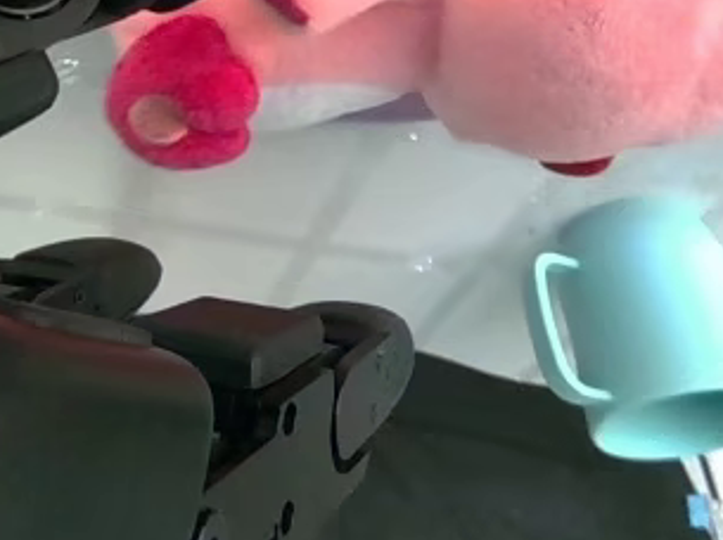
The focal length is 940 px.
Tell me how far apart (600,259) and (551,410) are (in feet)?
1.968

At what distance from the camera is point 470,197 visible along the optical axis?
0.423 meters

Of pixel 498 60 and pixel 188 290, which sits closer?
pixel 498 60

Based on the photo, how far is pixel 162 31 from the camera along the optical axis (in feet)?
0.616

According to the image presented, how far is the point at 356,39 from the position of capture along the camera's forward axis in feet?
0.664

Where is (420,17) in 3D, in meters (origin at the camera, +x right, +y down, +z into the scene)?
(0.013, -0.055, 0.204)

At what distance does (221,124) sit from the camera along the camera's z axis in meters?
0.193

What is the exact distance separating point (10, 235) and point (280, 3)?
27.8 cm

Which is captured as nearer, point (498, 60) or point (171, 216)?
point (498, 60)

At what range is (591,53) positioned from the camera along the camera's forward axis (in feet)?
0.646

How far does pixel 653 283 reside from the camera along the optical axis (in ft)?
1.362

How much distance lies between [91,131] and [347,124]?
0.331ft

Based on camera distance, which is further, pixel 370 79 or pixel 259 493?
pixel 370 79

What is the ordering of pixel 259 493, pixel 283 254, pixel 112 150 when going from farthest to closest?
pixel 283 254, pixel 112 150, pixel 259 493

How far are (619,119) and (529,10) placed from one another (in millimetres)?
33

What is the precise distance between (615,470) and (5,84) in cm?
101.4

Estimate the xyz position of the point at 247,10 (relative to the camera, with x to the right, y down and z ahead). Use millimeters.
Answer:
(-23, -53, 187)

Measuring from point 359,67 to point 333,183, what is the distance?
19.6cm

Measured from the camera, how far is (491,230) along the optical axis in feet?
1.473

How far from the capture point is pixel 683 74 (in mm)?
203

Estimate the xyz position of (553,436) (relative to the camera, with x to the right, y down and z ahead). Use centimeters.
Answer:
(18.8, 16.5, 99.5)

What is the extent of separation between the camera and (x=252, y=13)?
0.614ft

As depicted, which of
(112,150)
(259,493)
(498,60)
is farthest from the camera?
(112,150)
